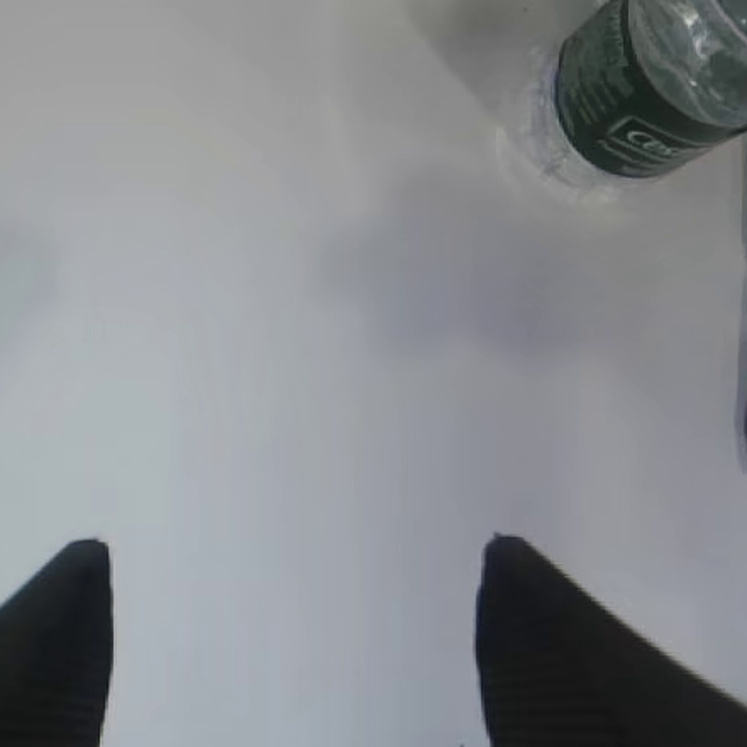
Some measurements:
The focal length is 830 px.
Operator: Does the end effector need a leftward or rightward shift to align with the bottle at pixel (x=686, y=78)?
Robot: right
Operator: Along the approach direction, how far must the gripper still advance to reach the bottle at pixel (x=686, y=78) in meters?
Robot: 0.147 m
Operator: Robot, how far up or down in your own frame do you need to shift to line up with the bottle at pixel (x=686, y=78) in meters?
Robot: 0.067 m up
